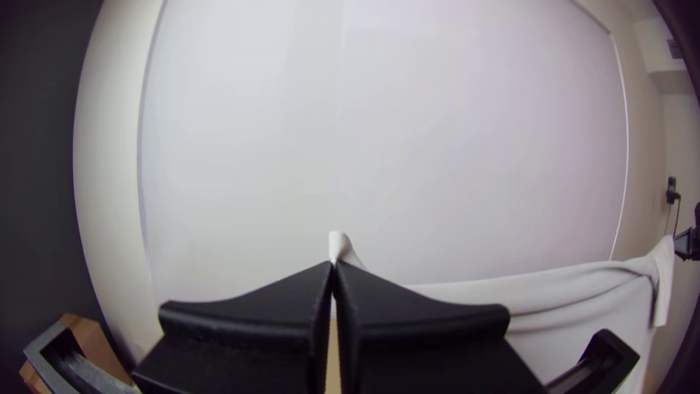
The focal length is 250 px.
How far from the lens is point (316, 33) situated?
1.761 ft

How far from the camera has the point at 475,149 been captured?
1.766ft

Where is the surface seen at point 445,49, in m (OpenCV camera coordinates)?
(0.278, -0.378, 0.505)

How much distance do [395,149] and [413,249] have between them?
0.249 meters

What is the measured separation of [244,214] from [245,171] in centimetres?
10.9

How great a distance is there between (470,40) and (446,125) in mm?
260

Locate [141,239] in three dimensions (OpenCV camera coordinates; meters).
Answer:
(-0.683, 0.142, 0.696)

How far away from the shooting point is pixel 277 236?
624 millimetres

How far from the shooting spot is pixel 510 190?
0.539 metres

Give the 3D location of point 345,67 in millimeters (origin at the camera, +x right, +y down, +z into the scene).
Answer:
(27, -318, 546)

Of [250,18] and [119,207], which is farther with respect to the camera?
[119,207]

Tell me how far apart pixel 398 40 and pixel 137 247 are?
106.4cm

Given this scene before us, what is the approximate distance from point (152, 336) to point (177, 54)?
1123 millimetres

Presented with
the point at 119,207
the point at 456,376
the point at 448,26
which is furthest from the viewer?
the point at 119,207

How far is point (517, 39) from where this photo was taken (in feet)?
1.492

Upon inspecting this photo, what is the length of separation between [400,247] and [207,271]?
21.83 inches

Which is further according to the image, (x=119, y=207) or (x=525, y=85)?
(x=119, y=207)

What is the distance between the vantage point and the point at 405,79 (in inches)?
21.06

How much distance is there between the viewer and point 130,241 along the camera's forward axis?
70.7 centimetres

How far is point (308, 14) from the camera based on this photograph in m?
0.525

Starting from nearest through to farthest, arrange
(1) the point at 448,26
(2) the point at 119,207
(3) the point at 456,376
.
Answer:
1. (3) the point at 456,376
2. (1) the point at 448,26
3. (2) the point at 119,207

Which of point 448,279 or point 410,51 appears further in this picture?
point 448,279

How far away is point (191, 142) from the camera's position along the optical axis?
61.6cm
